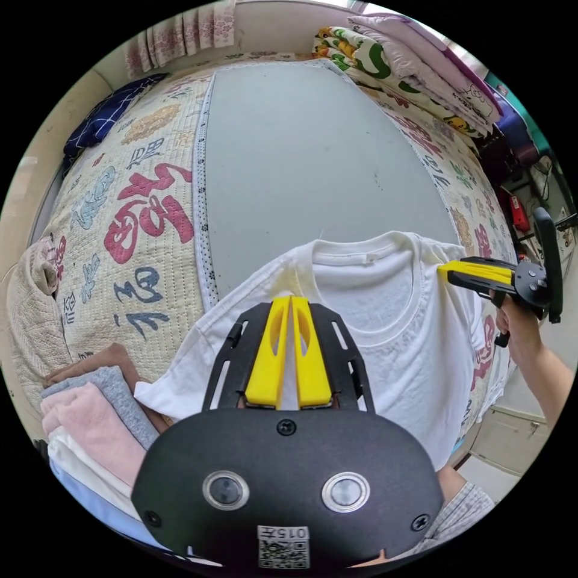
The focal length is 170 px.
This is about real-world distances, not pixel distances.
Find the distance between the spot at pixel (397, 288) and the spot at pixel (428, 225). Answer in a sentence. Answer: A straight line from the spot at pixel (397, 288) to the spot at pixel (428, 225) would be 6.4 in long.
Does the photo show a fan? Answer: no
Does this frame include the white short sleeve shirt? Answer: yes
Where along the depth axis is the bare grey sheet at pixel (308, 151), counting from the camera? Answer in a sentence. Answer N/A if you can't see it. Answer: From the viewpoint of this photo, the bare grey sheet at pixel (308, 151) is 8.4 in away.
